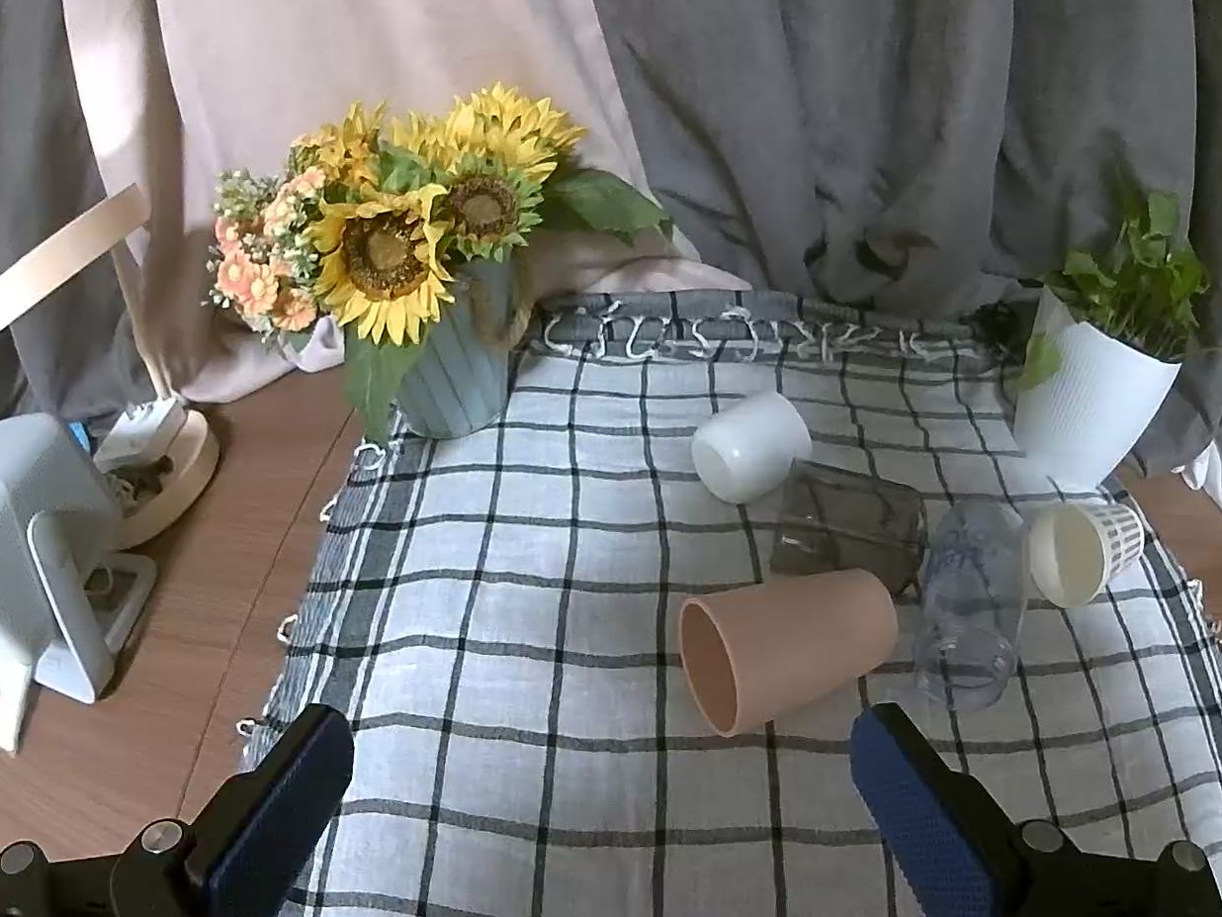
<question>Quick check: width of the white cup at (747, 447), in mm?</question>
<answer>83</answer>
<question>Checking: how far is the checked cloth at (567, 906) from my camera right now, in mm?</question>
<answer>260</answer>
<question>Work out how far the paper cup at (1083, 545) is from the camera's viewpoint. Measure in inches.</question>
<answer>12.4</answer>
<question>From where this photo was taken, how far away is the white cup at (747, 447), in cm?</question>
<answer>39.2</answer>
